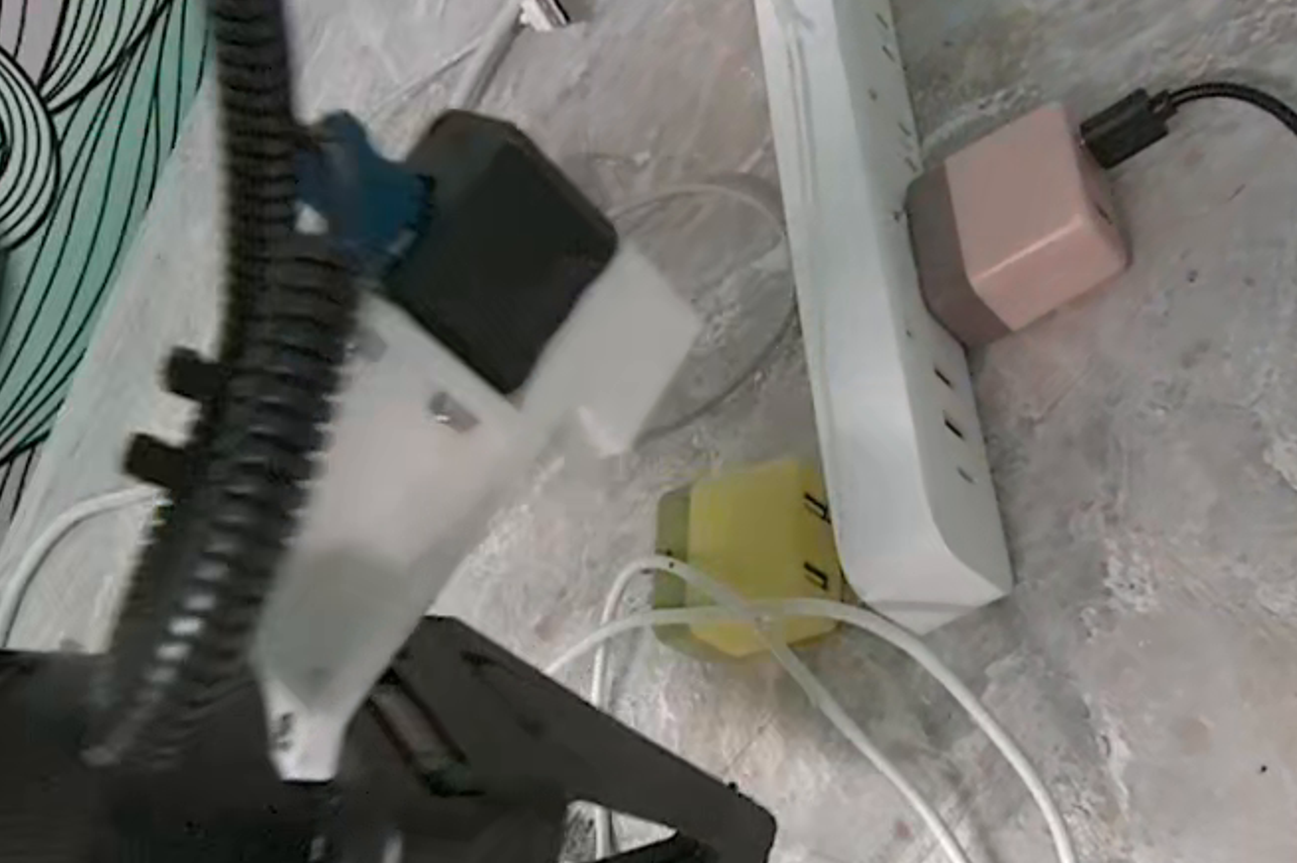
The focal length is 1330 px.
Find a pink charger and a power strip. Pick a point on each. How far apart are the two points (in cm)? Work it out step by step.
Pink charger: pixel (1020, 244), depth ≈ 31.8 cm
Power strip: pixel (913, 507), depth ≈ 30.3 cm
Offset in the image plane ≈ 6.5 cm
Depth offset = 31.8 - 30.3 = 1.5 cm
Total distance = √(offset in the image plane² + depth offset²) = √(6.5² + 1.5²) = 6.7 cm
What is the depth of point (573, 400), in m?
0.221
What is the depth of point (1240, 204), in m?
0.311
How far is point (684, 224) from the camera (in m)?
0.429
